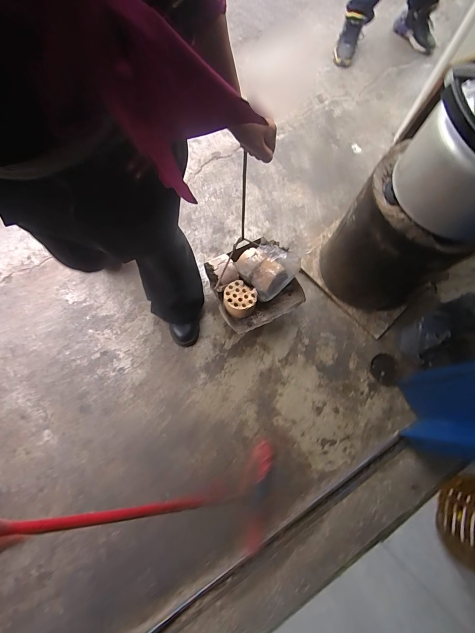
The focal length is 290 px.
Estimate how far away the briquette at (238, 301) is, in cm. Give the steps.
Edge pixels: (240, 279), (240, 318)
Real size ≈ 13.3 cm
Size in pixels = 318 - 279 = 39 px
Depth = focal length · real size / size in pixels = 290 · 13.3 / 39 = 98.9 cm
